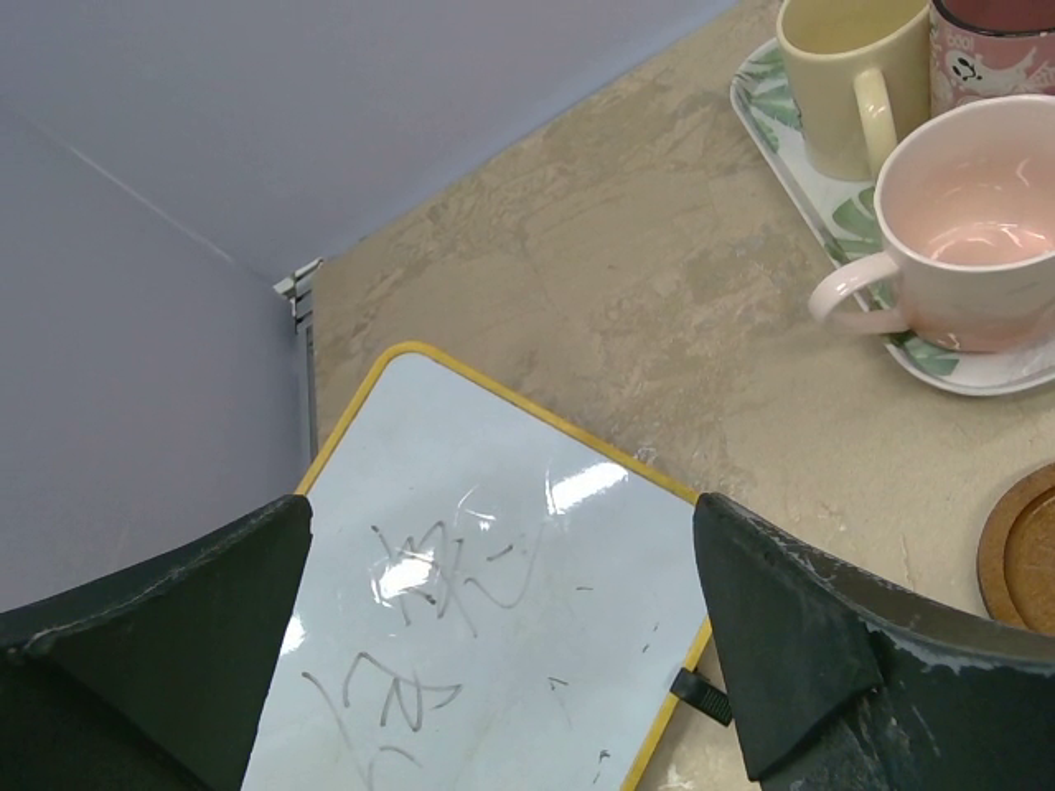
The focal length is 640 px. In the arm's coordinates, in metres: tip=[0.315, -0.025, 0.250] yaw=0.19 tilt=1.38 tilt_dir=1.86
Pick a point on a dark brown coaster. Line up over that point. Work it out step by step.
Dark brown coaster: pixel (1016, 547)
Going straight down, the gripper lands at: (734, 650)
Offset right in the picture ≈ 0.131 m
Offset up in the picture ≈ 0.031 m
Picture right, in the arm's axes = (cos(yaw), sin(yaw)) = (cos(0.19), sin(0.19)) = (0.982, 0.189)
Picture up, in the arm's axes = (-sin(yaw), cos(yaw)) = (-0.189, 0.982)
Move = offset right × picture right + offset up × picture up = 0.131 × (0.982, 0.189) + 0.031 × (-0.189, 0.982) = (0.123, 0.055) m
Goal = tip + move = (0.315, -0.025) + (0.123, 0.055) = (0.438, 0.030) m
Length of the move = √(0.123² + 0.055²) = 0.135 m
Lined up before moving (within 0.02 m)? 0.135 ≥ 0.02, so no
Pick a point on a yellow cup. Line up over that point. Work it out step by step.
Yellow cup: pixel (854, 53)
Going straight down, the gripper lands at: (734, 650)
Offset right in the picture ≈ 0.127 m
Offset up in the picture ≈ 0.255 m
Picture right, in the arm's axes = (cos(yaw), sin(yaw)) = (cos(0.19), sin(0.19)) = (0.982, 0.189)
Picture up, in the arm's axes = (-sin(yaw), cos(yaw)) = (-0.189, 0.982)
Move = offset right × picture right + offset up × picture up = 0.127 × (0.982, 0.189) + 0.255 × (-0.189, 0.982) = (0.077, 0.274) m
Goal = tip + move = (0.315, -0.025) + (0.077, 0.274) = (0.392, 0.249) m
Length of the move = √(0.077² + 0.274²) = 0.285 m
Lined up before moving (within 0.02 m)? 0.285 ≥ 0.02, so no
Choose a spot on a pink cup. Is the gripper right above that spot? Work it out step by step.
Pink cup: pixel (965, 190)
Going straight down, the gripper lands at: (734, 650)
Offset right in the picture ≈ 0.160 m
Offset up in the picture ≈ 0.195 m
Picture right, in the arm's axes = (cos(yaw), sin(yaw)) = (cos(0.19), sin(0.19)) = (0.982, 0.189)
Picture up, in the arm's axes = (-sin(yaw), cos(yaw)) = (-0.189, 0.982)
Move = offset right × picture right + offset up × picture up = 0.160 × (0.982, 0.189) + 0.195 × (-0.189, 0.982) = (0.120, 0.222) m
Goal = tip + move = (0.315, -0.025) + (0.120, 0.222) = (0.435, 0.197) m
Length of the move = √(0.120² + 0.222²) = 0.252 m
Lined up (within 0.02 m)? 0.252 ≥ 0.02, so no
